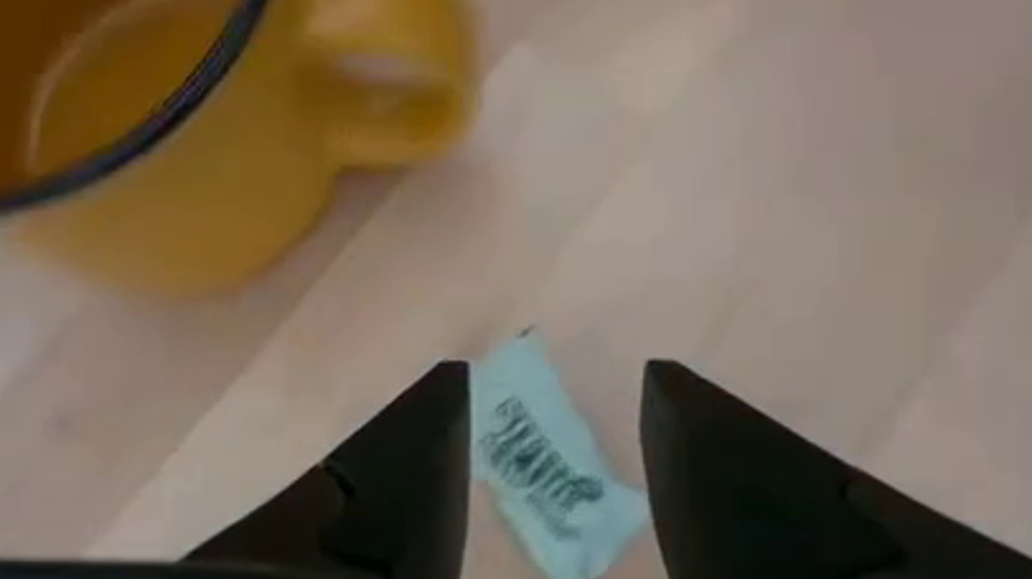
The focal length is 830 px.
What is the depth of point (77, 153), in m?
0.226
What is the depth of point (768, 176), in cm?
22.6
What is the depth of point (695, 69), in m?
0.236
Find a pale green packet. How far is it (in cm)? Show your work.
Location: (575, 514)
Edge pixels: (479, 363), (612, 565)
Size in pixels = √((612 - 479)² + (565 - 363)²) = 242 px
Real size ≈ 5.9 cm
Distance from the camera = focal length · real size / size in pixels = 830 · 5.9 / 242 = 20.2 cm
